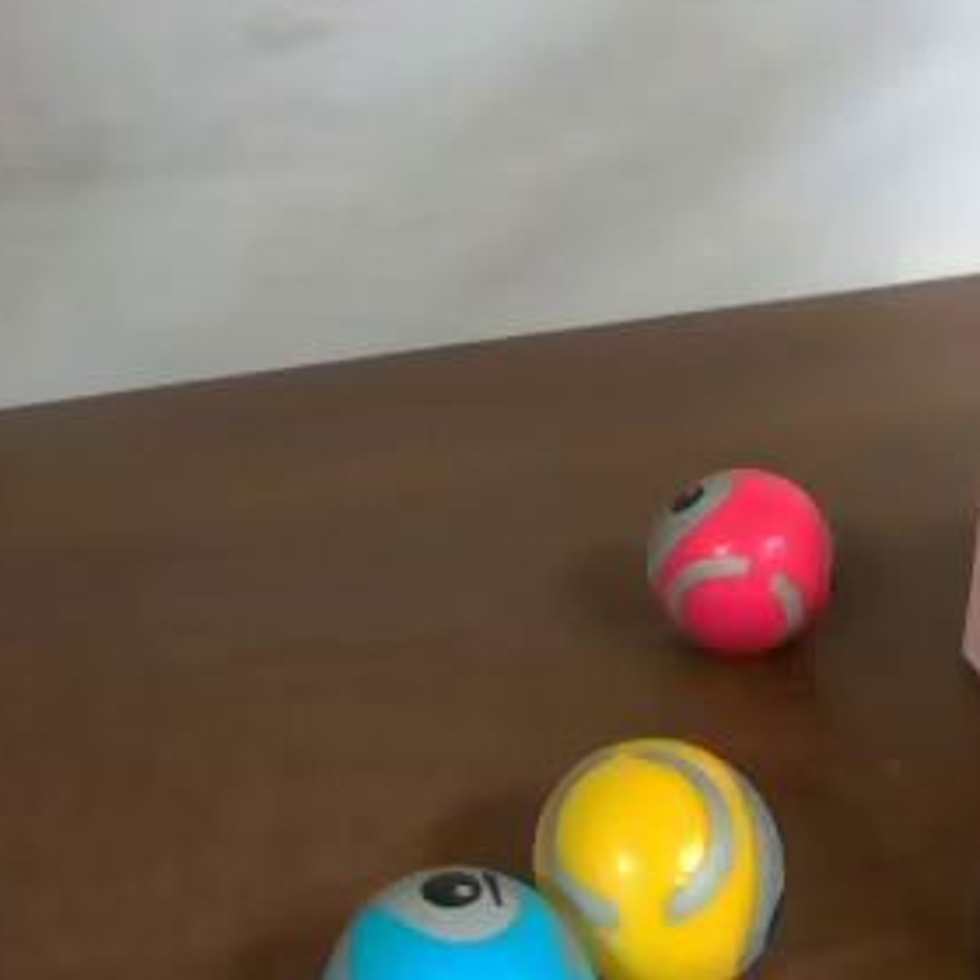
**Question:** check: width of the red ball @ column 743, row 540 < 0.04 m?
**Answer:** no

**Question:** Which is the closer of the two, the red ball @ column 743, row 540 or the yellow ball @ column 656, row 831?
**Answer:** yellow ball

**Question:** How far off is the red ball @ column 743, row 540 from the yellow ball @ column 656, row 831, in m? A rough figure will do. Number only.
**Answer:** 0.12

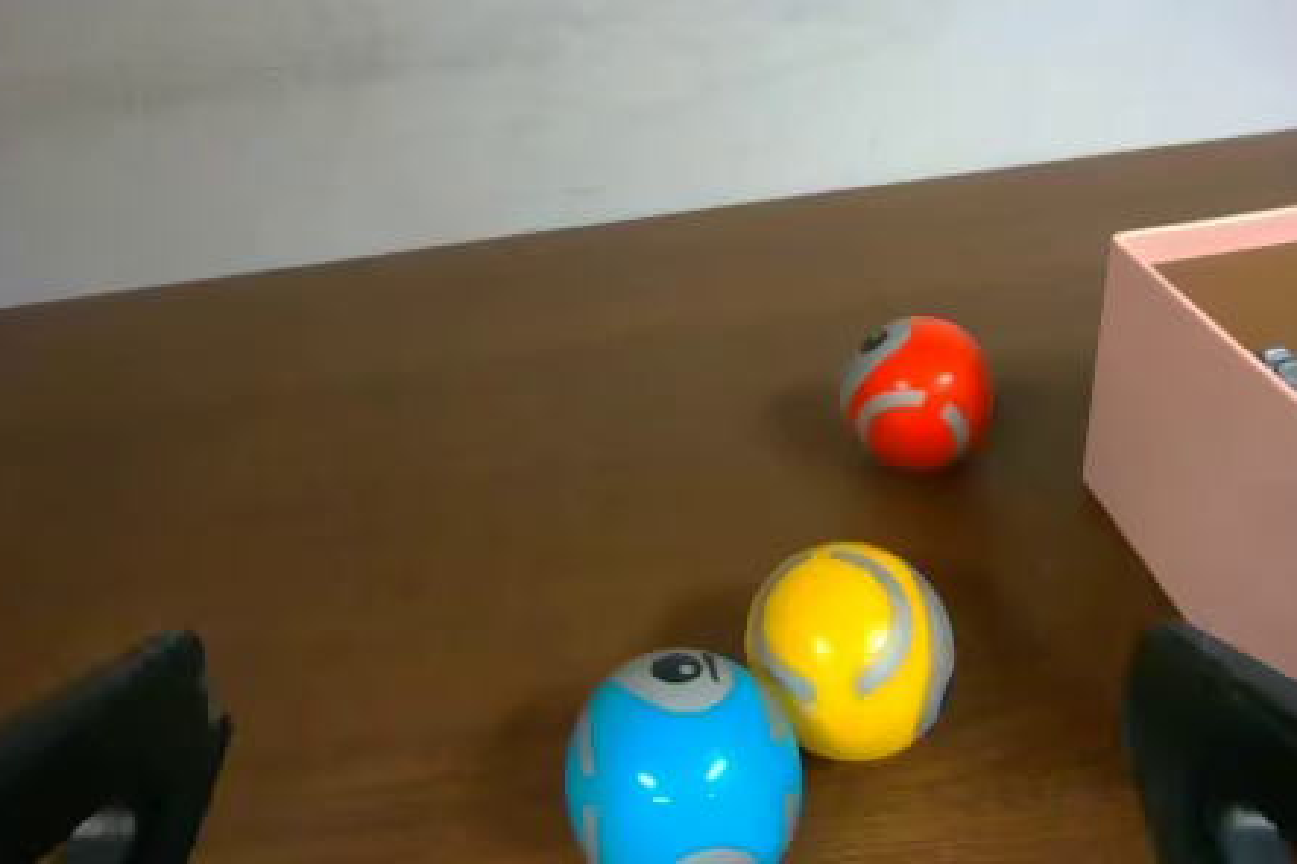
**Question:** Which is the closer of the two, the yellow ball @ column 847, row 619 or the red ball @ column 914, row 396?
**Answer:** yellow ball

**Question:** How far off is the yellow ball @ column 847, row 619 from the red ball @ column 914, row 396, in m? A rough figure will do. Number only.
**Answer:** 0.12

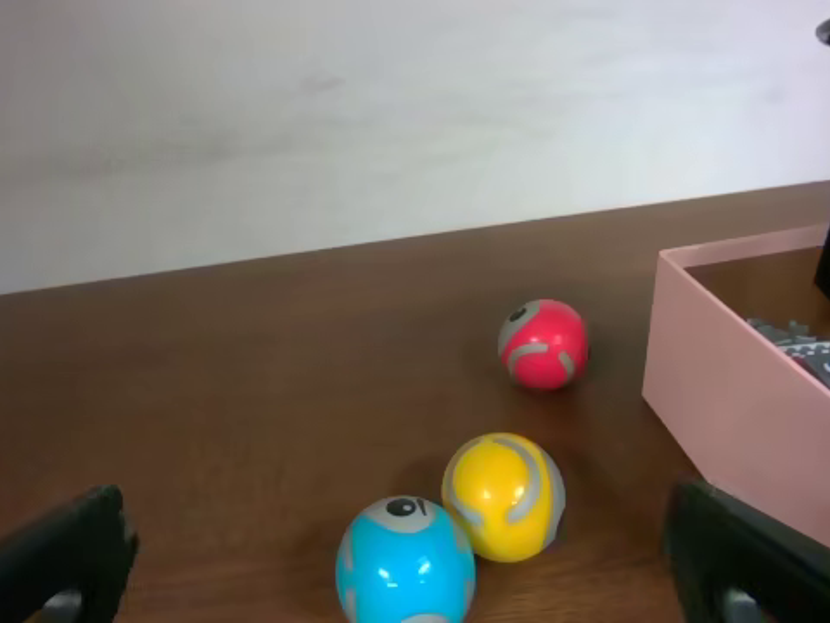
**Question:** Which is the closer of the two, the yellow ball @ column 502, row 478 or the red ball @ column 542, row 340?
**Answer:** yellow ball

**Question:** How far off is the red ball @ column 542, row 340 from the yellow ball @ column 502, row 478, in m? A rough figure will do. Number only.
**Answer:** 0.12

